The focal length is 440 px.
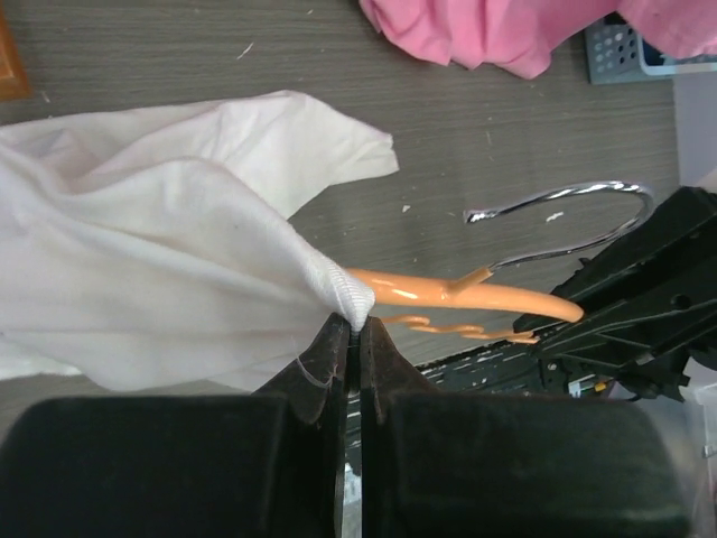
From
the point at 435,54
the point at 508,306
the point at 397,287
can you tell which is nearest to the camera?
the point at 397,287

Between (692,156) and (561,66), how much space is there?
298 millimetres

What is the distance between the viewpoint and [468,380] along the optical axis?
0.569 meters

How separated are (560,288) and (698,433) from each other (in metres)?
0.736

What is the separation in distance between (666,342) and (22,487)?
31.6cm

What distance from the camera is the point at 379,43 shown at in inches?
19.76

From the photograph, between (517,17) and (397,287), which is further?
(517,17)

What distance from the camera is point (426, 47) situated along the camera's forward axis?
1.606 feet

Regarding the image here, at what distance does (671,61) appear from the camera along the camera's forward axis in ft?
1.909

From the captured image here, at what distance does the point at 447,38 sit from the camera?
0.487 meters

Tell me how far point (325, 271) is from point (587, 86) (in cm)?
64.8

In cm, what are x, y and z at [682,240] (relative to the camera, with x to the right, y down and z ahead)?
(18.0, -1.7, 24.1)

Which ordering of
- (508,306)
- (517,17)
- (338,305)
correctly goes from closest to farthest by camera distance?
(338,305)
(508,306)
(517,17)

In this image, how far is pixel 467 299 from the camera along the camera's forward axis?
171mm

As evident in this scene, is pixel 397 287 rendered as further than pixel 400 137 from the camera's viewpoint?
No

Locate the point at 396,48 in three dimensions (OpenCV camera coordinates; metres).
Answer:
(0.044, -0.259, 0.510)

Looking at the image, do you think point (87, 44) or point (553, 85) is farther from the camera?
point (553, 85)

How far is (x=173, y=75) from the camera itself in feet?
1.387

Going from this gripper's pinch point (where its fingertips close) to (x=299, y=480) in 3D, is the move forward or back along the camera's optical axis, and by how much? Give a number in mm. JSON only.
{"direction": "back", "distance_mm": 100}

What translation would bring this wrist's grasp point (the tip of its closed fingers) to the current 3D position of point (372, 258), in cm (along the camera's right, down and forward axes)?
(1.8, -3.2, 36.2)

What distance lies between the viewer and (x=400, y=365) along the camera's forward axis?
97mm

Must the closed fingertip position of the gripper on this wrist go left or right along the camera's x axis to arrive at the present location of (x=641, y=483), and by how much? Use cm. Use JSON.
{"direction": "right", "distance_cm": 2.3}

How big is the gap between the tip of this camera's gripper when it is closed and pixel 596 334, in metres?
0.167

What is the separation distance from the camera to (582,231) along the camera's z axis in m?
0.634

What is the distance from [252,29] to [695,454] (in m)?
0.946

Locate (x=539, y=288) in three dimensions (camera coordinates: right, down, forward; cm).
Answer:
(25.1, 2.4, 60.9)

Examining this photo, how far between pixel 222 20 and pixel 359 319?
42.9cm
